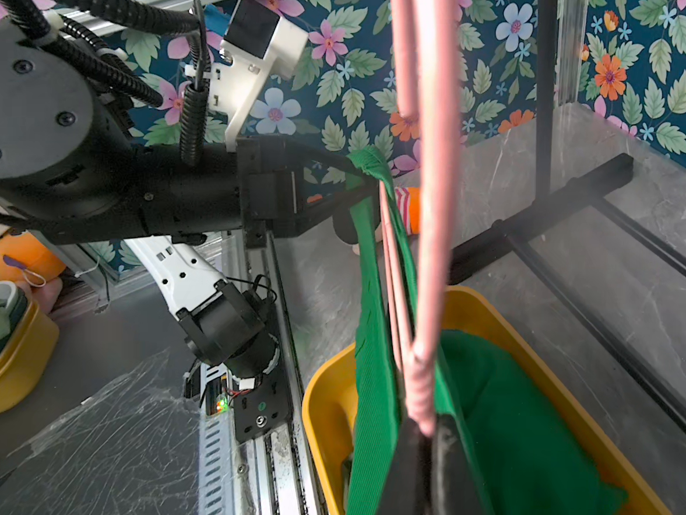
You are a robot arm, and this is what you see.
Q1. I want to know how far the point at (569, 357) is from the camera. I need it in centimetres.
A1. Maybe 47.4 cm.

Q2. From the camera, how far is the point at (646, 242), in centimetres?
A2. About 51.5 cm from the camera.

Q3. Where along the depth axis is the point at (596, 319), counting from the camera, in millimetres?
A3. It's about 487 mm away.

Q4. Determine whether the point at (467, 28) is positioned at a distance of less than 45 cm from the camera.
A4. No.

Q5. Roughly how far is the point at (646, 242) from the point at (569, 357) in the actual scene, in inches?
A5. The distance is about 8.6 in.

